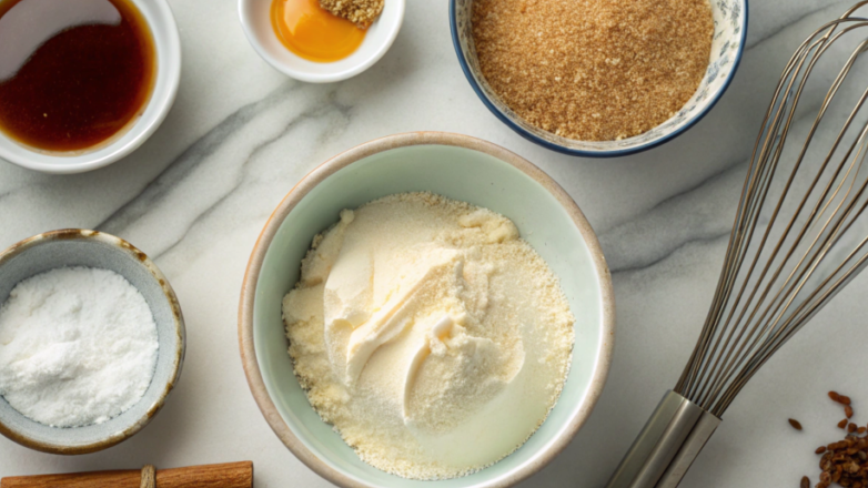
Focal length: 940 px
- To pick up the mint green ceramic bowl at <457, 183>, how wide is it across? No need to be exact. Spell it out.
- twelve centimetres
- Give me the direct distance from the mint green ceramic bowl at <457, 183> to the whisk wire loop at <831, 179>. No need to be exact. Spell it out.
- fourteen centimetres
